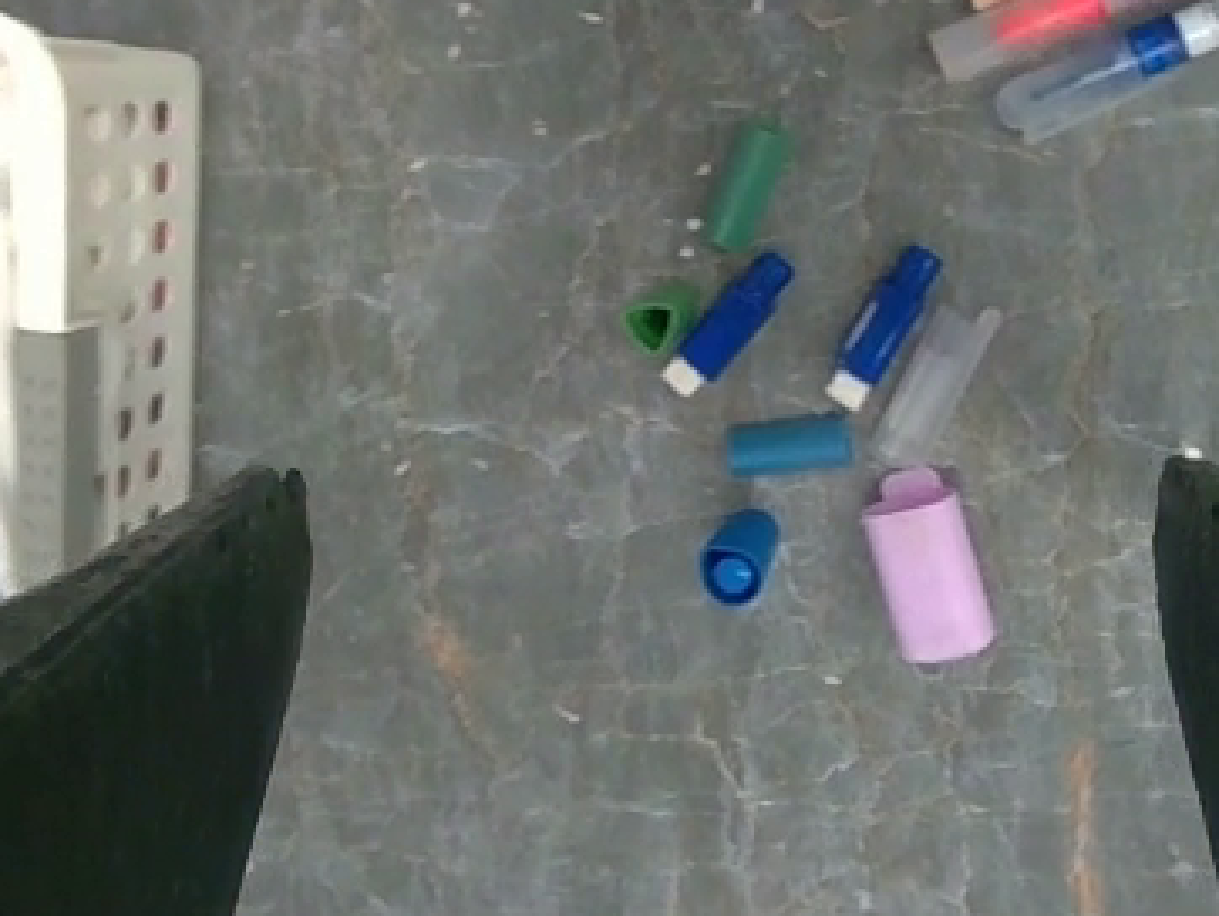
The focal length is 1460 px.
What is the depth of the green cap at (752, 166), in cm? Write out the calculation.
Physical span ≈ 3.2 cm
Edge pixels: (721, 246), (771, 121)
Span in pixels = sqrt((771 - 721)^2 + (246 - 121)^2) = 135 px
Depth = focal length * physical span / span in pixels = 1460 * 3.2 / 135 = 34.6 cm
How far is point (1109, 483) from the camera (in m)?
0.352
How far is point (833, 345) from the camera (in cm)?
35.8
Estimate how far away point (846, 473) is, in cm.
36.3
